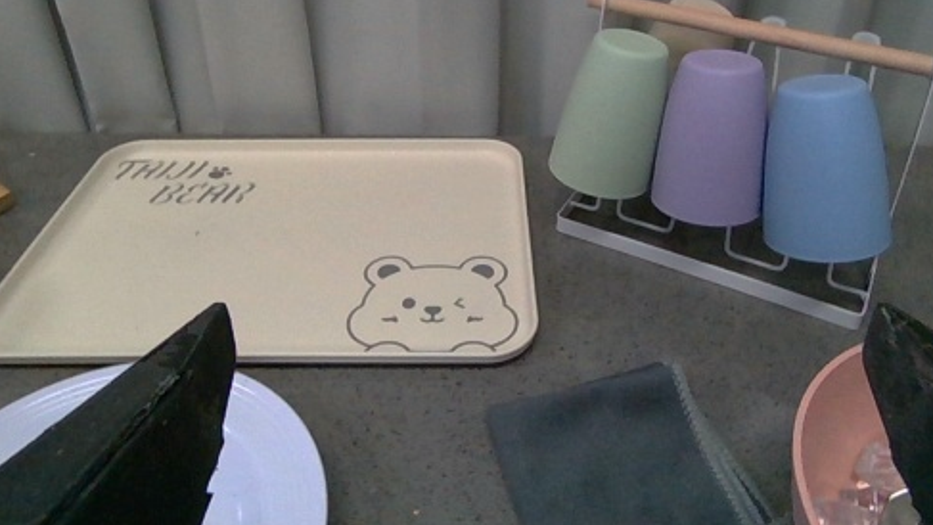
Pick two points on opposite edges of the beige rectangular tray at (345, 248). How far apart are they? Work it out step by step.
Physical size: about 39.6 cm
Edges: (25, 251), (529, 251)
Apparent size = 529 - 25 = 504 px
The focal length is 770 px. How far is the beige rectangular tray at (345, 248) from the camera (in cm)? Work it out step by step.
Distance = focal length * physical size / apparent size = 770 * 39.6 / 504 = 60.5 cm
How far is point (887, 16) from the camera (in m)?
0.73
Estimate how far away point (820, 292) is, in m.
0.55
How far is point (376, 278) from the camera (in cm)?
57.6
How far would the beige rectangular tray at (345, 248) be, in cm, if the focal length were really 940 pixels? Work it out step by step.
Distance = focal length * physical size / apparent size = 940 * 39.6 / 504 = 73.9 cm
